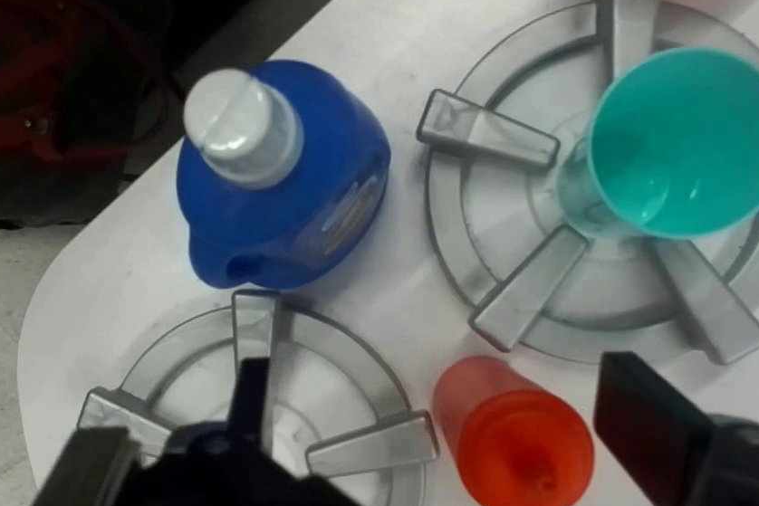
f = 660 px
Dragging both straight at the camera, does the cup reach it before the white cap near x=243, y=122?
No
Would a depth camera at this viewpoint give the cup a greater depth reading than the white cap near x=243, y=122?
Yes
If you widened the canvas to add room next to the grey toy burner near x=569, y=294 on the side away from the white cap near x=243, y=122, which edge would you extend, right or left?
Right
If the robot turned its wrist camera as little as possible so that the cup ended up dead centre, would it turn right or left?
Right
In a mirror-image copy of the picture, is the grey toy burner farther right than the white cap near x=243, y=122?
No
